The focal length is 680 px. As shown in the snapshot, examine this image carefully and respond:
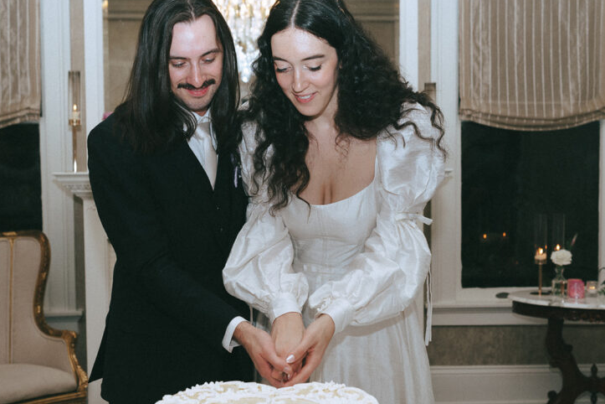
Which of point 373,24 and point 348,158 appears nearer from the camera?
point 348,158

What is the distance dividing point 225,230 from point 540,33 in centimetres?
293

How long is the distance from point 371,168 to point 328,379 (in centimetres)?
54

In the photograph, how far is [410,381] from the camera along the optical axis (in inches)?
65.8

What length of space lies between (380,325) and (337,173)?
394mm

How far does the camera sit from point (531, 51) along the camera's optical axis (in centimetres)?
387

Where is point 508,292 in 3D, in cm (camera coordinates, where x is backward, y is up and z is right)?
(-406, -54, 124)

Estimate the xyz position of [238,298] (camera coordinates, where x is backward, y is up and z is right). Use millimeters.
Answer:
(-1617, -232, -155)

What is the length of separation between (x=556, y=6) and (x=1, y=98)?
312 cm

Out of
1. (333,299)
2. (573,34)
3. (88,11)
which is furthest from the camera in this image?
(573,34)

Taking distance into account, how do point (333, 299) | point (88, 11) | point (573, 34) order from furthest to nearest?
1. point (573, 34)
2. point (88, 11)
3. point (333, 299)

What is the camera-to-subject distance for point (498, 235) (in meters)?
4.09

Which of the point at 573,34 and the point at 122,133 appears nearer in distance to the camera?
the point at 122,133

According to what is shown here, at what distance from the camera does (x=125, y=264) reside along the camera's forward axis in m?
1.52

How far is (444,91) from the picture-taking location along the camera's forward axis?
393 centimetres

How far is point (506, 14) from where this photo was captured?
12.7 ft

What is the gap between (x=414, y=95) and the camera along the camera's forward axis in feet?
5.35

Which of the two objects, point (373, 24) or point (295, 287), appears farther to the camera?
point (373, 24)

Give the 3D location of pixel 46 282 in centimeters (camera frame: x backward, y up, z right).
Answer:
(-348, -41, -133)

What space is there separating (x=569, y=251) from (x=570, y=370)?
68 cm

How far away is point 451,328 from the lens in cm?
400

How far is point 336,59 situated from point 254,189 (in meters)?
0.36

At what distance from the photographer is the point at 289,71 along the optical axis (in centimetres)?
149
